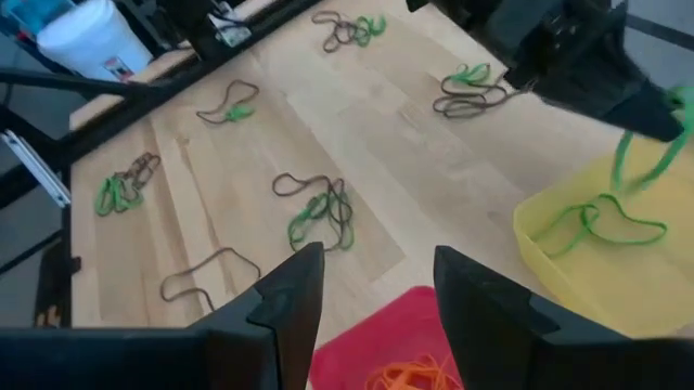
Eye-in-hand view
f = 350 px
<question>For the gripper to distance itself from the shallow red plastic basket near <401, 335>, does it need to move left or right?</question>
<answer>left</answer>
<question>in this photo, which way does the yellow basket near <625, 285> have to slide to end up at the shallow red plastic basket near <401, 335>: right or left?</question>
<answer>left</answer>
